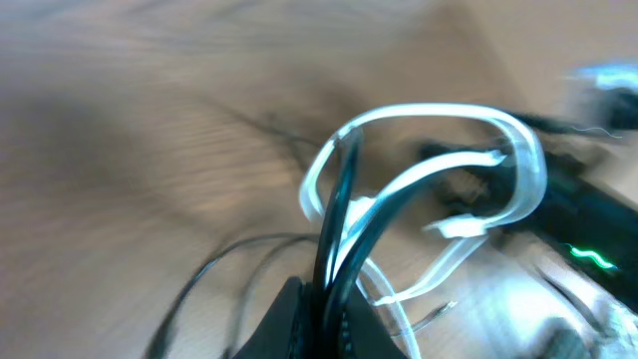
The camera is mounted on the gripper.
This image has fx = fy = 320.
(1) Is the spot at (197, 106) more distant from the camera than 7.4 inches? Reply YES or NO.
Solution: YES.
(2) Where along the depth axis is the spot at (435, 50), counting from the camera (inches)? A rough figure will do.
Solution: 27 inches.
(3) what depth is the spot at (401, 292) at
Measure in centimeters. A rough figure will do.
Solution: 41 centimeters.
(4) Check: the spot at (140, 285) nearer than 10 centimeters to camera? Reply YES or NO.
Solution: NO.
